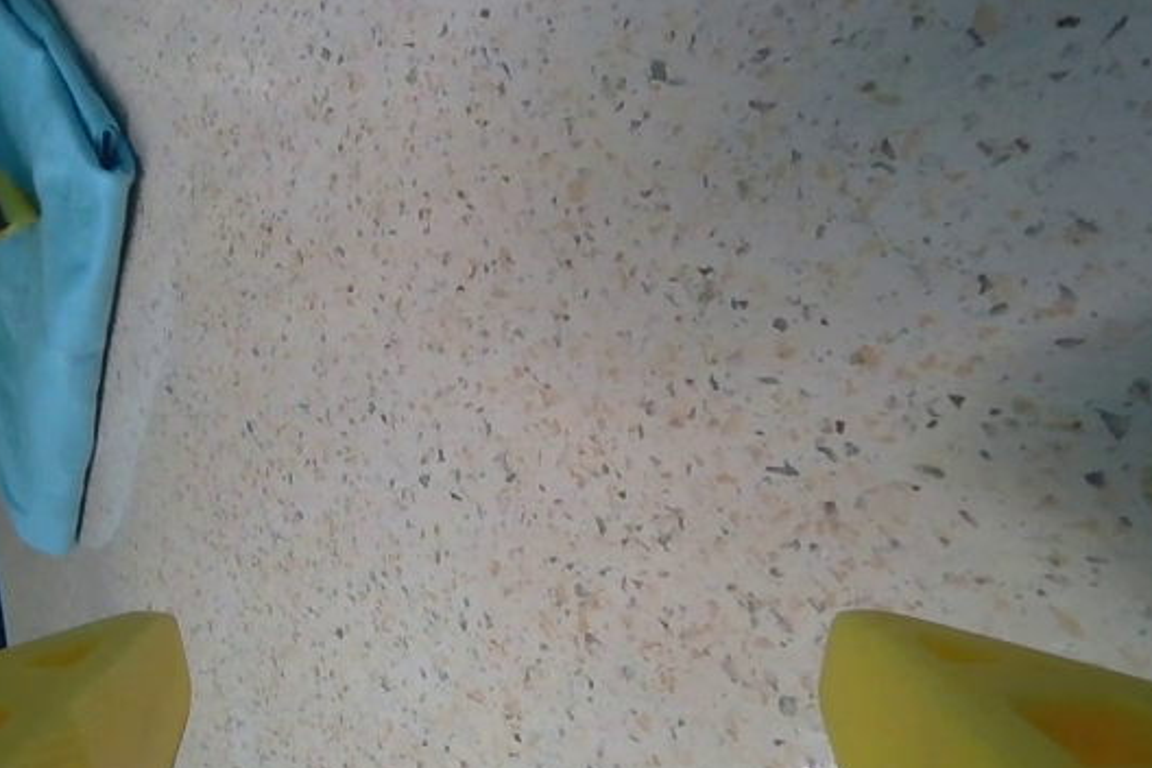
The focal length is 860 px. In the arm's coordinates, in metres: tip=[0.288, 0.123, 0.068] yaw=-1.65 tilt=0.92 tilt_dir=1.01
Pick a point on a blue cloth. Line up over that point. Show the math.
Blue cloth: at (53, 162)
Spot straight below the gripper: (796, 536)
Gap right in the image: about -0.327 m
Gap up in the image: about 0.087 m
Image right, in the arm's axes = (cos(yaw), sin(yaw)) = (cos(-1.65), sin(-1.65)) = (-0.079, -0.997)
Image up, in the arm's axes = (-sin(yaw), cos(yaw)) = (0.997, -0.079)
Move = gap right * image right + gap up * image up = -0.327 * (-0.079, -0.997) + 0.087 * (0.997, -0.079) = (0.113, 0.319) m
New position = tip + move = (0.288, 0.123) + (0.113, 0.319) = (0.401, 0.442) m
Length of the move = sqrt(0.113^2 + 0.319^2) = 0.338 m
Lined up to begin with (within 0.02 m)? 0.338 >= 0.02, so no
